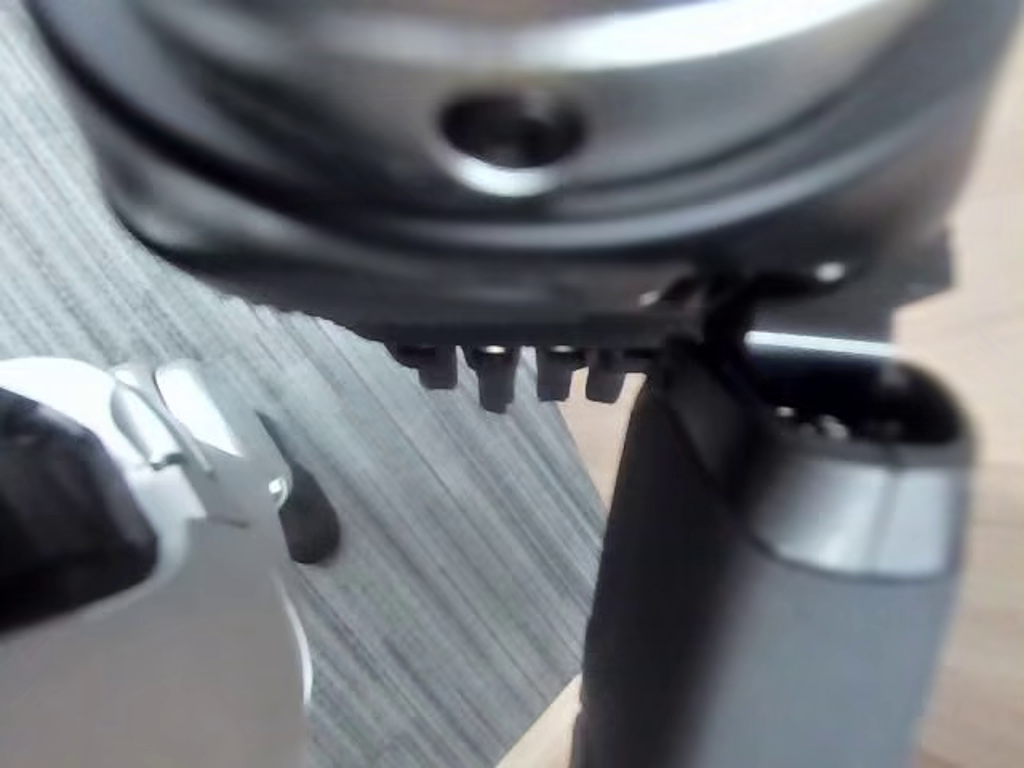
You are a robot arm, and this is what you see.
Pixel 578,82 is 21.3 inches above the floor.
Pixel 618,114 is 21.3 inches above the floor.
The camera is 22.7 inches above the floor.
